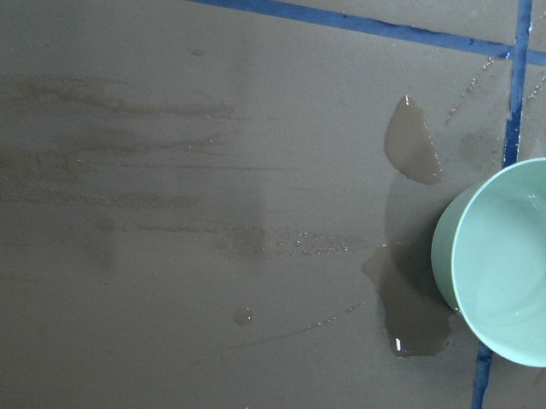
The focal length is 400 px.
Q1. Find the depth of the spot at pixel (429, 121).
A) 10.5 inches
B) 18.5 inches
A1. A) 10.5 inches

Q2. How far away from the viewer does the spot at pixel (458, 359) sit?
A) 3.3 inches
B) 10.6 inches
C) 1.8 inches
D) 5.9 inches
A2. B) 10.6 inches

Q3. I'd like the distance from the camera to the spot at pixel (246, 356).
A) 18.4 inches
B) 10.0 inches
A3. B) 10.0 inches

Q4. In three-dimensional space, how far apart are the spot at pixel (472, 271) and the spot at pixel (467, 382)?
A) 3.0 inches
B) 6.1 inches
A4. A) 3.0 inches

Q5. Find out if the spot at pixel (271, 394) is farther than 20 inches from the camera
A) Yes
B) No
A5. B) No

